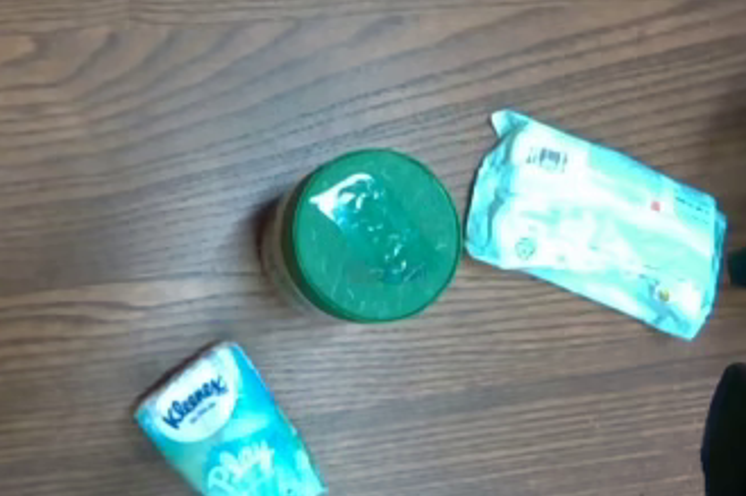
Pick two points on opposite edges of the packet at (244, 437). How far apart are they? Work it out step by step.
Physical size ≈ 4.7 cm
Opposite edges: (185, 478), (282, 412)
Size in pixels = √((282 − 185)² + (478 − 412)²) = 117 px
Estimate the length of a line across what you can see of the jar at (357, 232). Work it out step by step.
Physical size ≈ 6.6 cm
Opposite edges: (303, 178), (430, 305)
Size in pixels = √((430 − 303)² + (305 − 178)²) = 180 px
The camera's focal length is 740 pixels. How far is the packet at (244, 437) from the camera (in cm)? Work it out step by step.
Depth = focal length × physical size / size in pixels = 740 × 4.7 / 117 = 29.7 cm
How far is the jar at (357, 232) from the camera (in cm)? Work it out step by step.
Depth = focal length × physical size / size in pixels = 740 × 6.6 / 180 = 27.1 cm
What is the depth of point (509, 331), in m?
0.36
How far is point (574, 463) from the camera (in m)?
0.35
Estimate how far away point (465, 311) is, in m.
0.36
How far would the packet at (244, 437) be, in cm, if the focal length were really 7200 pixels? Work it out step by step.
Depth = focal length × physical size / size in pixels = 7200 × 4.7 / 117 = 289.2 cm
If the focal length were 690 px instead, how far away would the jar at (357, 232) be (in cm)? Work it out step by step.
Depth = focal length × physical size / size in pixels = 690 × 6.6 / 180 = 25.3 cm
